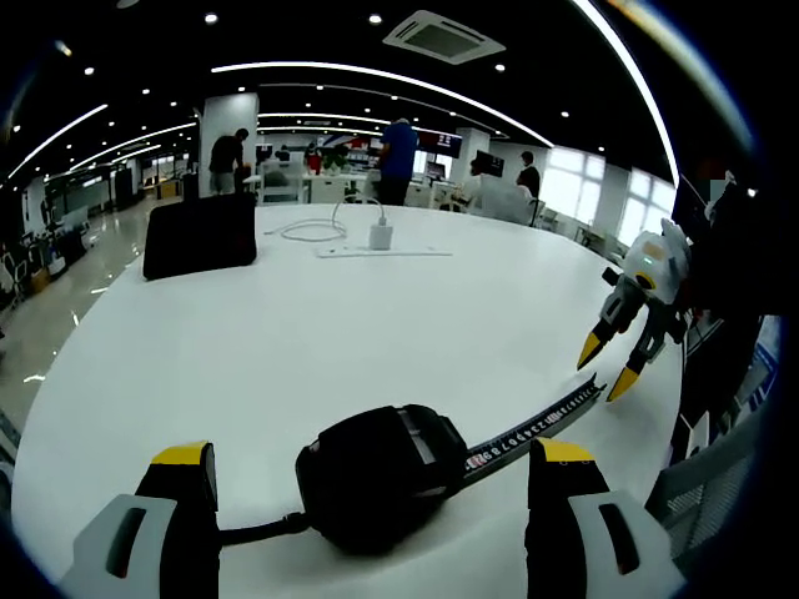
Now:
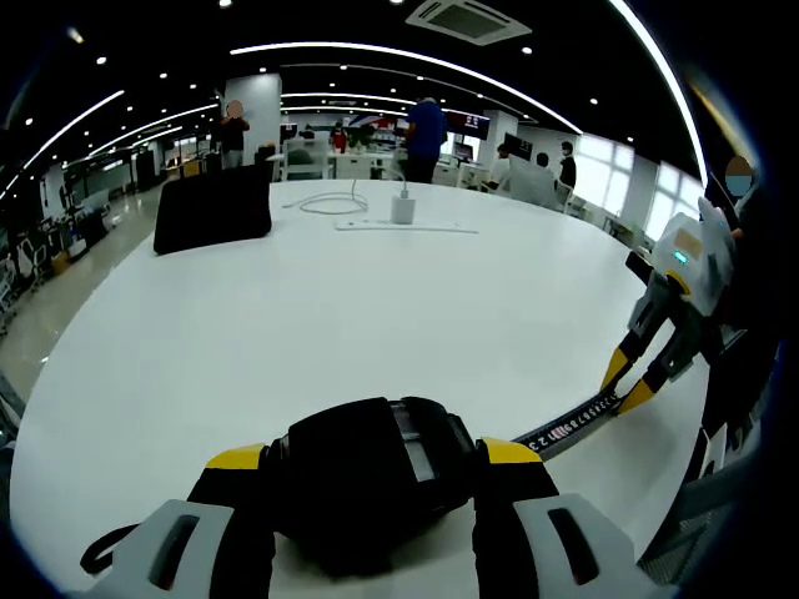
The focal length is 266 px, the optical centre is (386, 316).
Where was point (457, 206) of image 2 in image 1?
[433, 229]
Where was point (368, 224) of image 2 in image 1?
[349, 250]
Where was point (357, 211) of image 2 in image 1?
[337, 238]
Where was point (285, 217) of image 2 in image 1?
[267, 244]
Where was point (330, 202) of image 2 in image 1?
[310, 229]
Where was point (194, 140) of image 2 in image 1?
[171, 159]
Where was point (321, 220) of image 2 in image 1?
[303, 247]
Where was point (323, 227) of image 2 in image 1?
[307, 255]
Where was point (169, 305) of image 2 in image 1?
[164, 332]
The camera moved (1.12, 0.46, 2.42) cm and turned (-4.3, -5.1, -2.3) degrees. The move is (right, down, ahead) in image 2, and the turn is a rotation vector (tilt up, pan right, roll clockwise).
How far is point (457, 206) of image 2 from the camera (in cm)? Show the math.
Match in image 1: (433, 229)
Lens distortion: too large to triangulate
Depth ≈ 69.7 cm
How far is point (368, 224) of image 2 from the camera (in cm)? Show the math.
Match in image 1: (349, 250)
Lens distortion: small
Without the rotation = (349, 250) rotated by (4.3, 5.1, 2.3) degrees = (375, 228)
Shift in x = 375 - 368 = 7 px, too small to triangulate
Depth ≈ 47.3 cm
